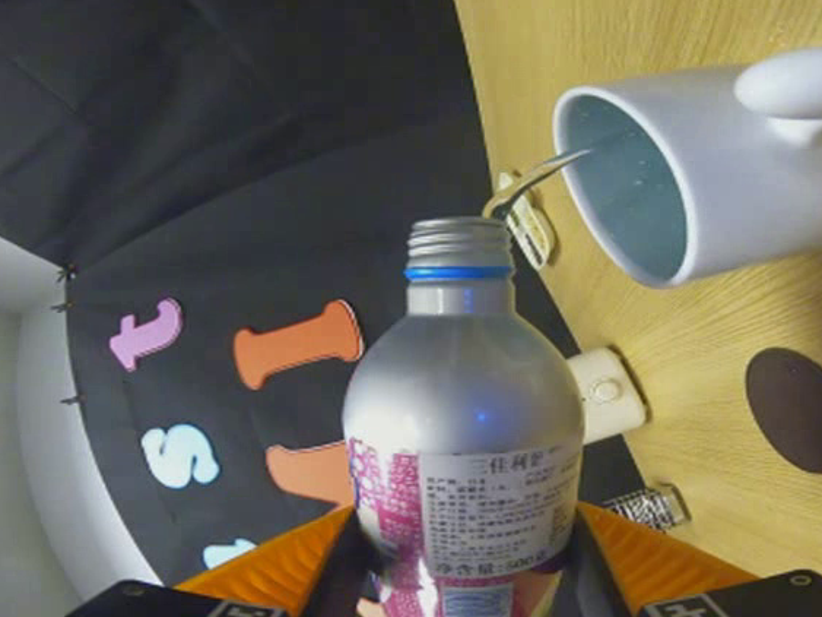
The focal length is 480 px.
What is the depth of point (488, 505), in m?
0.101
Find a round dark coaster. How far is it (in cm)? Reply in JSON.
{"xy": [797, 402], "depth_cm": 17.5}
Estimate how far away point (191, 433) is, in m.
0.956
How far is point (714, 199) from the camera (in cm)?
7.8
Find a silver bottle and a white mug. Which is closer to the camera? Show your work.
Silver bottle: pixel (460, 417), depth ≈ 9.9 cm
White mug: pixel (746, 168), depth ≈ 7.5 cm
Comparison: 7.5 < 9.9
Closer: white mug
